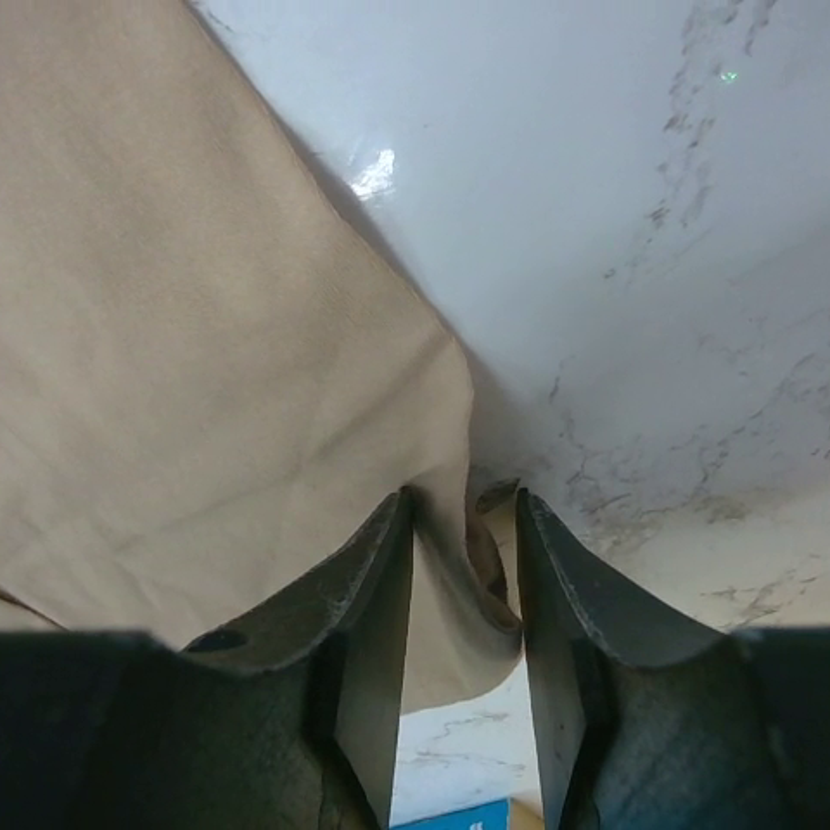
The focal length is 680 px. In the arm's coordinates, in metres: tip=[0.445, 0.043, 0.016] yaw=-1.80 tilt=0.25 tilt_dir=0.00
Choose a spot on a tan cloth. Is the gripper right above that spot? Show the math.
Tan cloth: at (182, 379)
Going straight down, the gripper lands at: (464, 510)
Offset right in the image ≈ -0.056 m
Offset up in the image ≈ 0.030 m
Image right, in the arm's axes = (cos(yaw), sin(yaw)) = (cos(-1.80), sin(-1.80)) = (-0.227, -0.974)
Image up, in the arm's axes = (-sin(yaw), cos(yaw)) = (0.974, -0.227)
Move = offset right * image right + offset up * image up = -0.056 * (-0.227, -0.974) + 0.030 * (0.974, -0.227) = (0.042, 0.048) m
New position = tip + move = (0.445, 0.043) + (0.042, 0.048) = (0.487, 0.091) m
Length of the move = sqrt(0.042^2 + 0.048^2) = 0.064 m
Lined up (within 0.02 m)? 0.064 >= 0.02, so no
